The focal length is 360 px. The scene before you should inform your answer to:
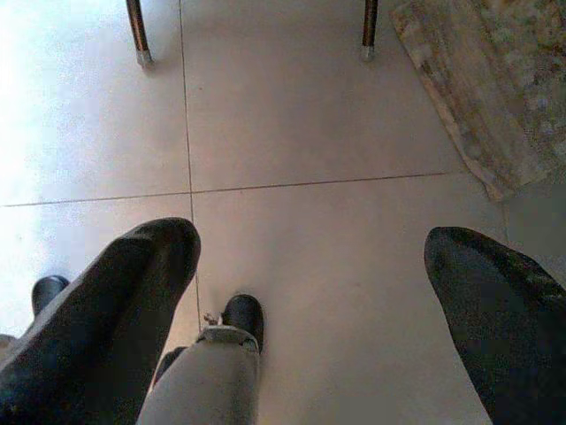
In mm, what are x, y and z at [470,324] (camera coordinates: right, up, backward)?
(43, -27, -82)

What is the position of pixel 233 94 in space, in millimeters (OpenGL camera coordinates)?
(-90, 206, -643)

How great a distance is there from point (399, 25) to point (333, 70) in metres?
0.15

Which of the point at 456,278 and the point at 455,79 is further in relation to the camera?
the point at 455,79

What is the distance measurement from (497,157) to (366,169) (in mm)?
259

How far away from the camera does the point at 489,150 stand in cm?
67.7

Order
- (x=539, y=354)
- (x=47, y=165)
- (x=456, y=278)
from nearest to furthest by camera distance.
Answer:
(x=539, y=354), (x=456, y=278), (x=47, y=165)

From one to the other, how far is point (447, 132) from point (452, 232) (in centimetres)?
66.1

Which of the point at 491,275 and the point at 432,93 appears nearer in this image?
the point at 491,275

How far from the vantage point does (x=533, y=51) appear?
682 millimetres

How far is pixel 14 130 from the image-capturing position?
2.032ft

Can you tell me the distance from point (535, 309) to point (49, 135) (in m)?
0.73

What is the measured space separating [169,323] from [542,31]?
875mm

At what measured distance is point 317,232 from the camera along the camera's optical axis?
2.098ft

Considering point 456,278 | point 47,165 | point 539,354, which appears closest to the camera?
point 539,354

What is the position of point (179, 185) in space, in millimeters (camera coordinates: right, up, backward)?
(-181, 41, -627)

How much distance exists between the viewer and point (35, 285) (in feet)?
1.94

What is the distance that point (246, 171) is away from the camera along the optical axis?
63.8 cm

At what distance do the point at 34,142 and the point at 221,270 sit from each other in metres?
0.40

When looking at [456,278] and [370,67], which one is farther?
[370,67]

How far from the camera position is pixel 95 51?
633mm

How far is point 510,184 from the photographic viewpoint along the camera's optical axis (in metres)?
0.68

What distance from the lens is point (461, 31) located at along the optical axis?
67.2cm
